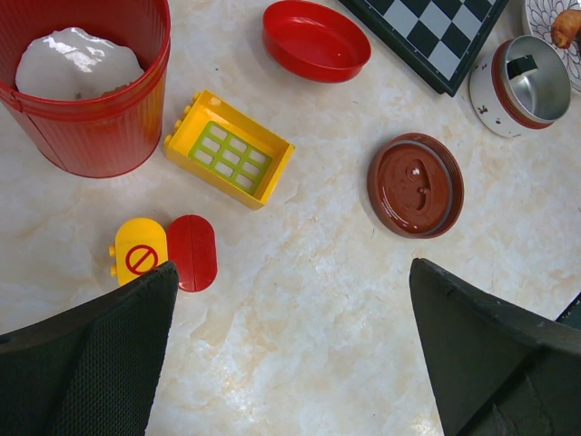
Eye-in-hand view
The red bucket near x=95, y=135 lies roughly sixteen centimetres from the fingertips.
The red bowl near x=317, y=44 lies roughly thirty-three centimetres from the fingertips.
